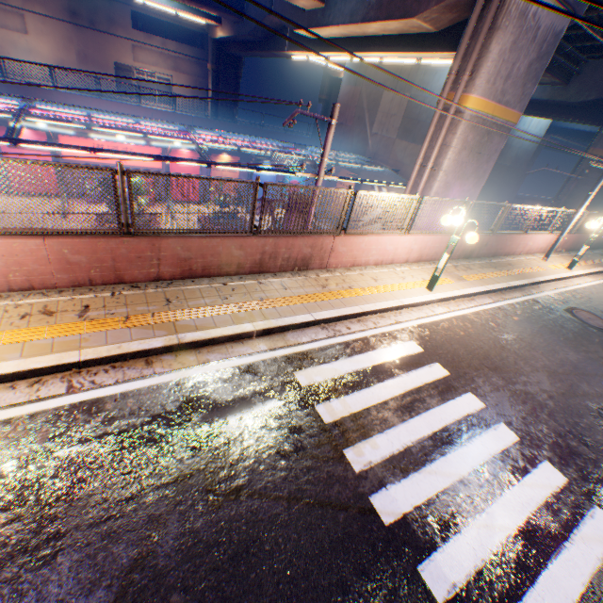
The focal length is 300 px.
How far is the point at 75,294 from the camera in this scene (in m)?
5.57

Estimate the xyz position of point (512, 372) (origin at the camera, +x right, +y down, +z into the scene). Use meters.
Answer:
(4.71, 1.59, 6.75)

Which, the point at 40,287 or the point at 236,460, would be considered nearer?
the point at 236,460

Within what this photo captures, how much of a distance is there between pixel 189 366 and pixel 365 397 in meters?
3.03

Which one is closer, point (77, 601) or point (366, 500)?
point (77, 601)

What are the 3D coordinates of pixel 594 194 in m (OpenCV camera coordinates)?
(17.83, -6.50, 18.31)

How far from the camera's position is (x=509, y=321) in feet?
28.8

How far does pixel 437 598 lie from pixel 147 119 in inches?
1160

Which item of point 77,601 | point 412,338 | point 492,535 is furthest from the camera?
point 412,338

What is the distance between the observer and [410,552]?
11.3ft

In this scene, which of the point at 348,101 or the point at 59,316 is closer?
the point at 59,316

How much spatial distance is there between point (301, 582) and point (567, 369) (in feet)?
25.7

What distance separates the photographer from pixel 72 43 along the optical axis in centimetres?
3284

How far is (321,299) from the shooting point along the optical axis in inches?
286

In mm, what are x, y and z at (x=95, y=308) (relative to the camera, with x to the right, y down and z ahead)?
(-3678, 126, 5387)

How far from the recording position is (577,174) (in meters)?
17.1

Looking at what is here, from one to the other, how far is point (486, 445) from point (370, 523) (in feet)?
8.47

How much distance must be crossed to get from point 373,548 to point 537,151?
43137mm

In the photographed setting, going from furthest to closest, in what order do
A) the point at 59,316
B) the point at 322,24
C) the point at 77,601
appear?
the point at 322,24, the point at 59,316, the point at 77,601

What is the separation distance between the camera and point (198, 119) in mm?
24703

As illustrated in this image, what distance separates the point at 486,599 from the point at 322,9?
67.9 feet

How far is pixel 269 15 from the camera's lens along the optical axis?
62.6 ft

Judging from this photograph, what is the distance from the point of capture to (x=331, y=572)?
316cm
